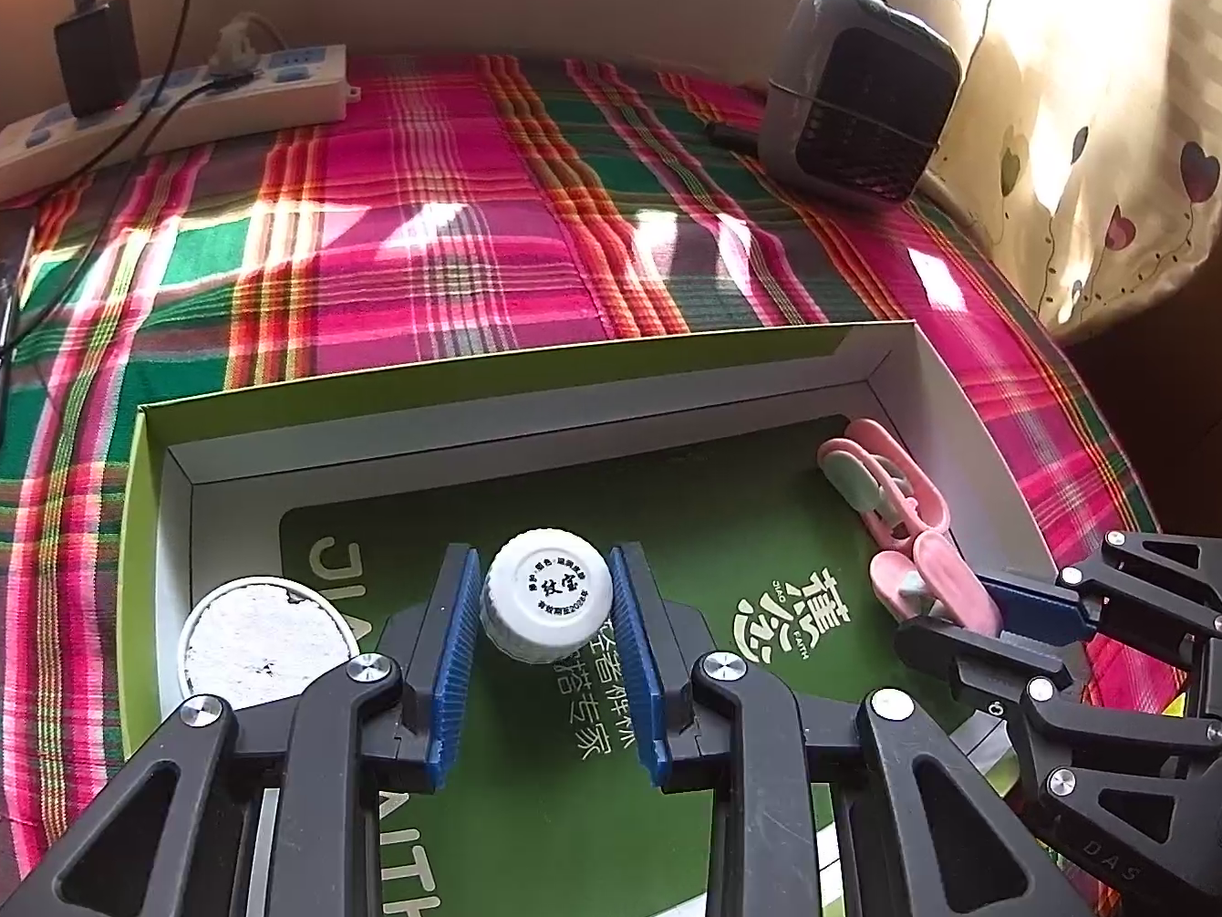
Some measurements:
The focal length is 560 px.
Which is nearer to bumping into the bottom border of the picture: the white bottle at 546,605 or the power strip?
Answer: the white bottle
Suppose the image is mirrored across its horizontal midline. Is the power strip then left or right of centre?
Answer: left
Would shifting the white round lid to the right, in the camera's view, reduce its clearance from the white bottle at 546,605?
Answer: yes
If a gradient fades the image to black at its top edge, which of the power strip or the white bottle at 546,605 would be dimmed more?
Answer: the power strip
